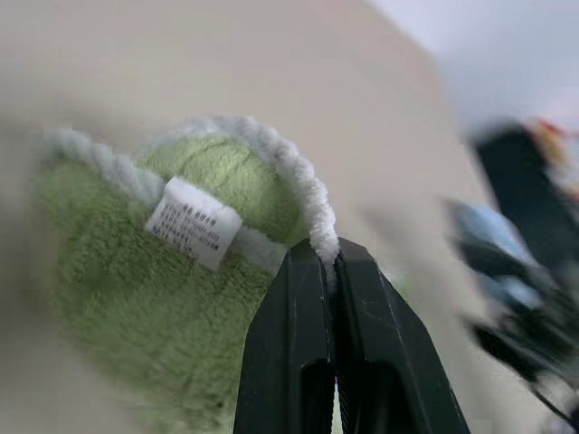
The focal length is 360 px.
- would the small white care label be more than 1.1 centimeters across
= Yep
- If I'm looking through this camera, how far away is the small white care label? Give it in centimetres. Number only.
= 10.2
